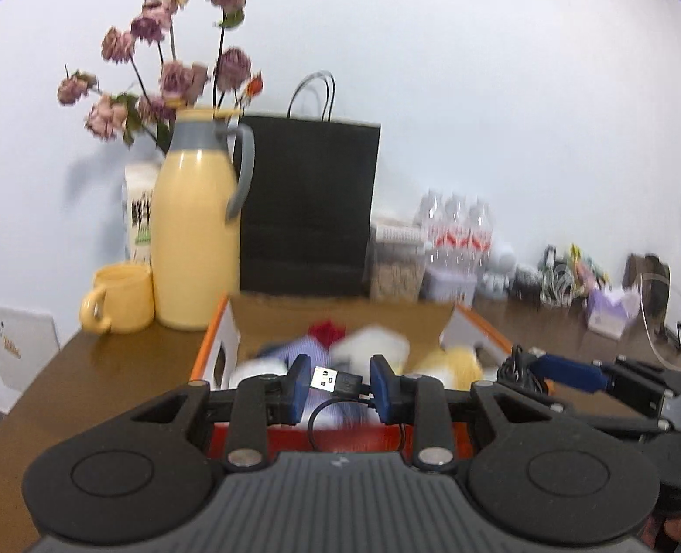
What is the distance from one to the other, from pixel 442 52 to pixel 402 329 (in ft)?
2.019

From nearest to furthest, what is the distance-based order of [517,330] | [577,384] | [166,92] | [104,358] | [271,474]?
1. [271,474]
2. [577,384]
3. [104,358]
4. [166,92]
5. [517,330]

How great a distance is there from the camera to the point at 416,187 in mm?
686

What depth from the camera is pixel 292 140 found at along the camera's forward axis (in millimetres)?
525

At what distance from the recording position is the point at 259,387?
95mm

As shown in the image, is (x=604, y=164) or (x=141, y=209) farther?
(x=604, y=164)

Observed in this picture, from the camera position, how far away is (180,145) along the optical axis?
0.379 m

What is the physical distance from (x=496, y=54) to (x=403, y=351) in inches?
29.14

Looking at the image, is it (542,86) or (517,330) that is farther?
(542,86)

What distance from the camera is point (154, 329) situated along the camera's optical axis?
1.370ft

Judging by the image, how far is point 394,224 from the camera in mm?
627

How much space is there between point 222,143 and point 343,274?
0.315 metres

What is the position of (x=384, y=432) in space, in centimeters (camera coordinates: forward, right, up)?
(21.5, 3.2, -11.3)

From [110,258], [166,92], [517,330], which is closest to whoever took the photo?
[166,92]

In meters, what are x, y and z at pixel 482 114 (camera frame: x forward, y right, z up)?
(0.647, 0.333, 0.383)

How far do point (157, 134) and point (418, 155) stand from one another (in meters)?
0.525

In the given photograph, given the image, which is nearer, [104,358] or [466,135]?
[104,358]

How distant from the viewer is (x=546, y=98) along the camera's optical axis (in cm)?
64.5

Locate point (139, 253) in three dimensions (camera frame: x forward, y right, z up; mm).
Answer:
(465, -332, 39)

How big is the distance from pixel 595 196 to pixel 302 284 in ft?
2.996

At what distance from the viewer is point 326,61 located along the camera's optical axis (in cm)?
56.8

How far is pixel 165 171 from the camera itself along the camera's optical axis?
0.381 m

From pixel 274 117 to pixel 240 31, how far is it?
0.254 metres
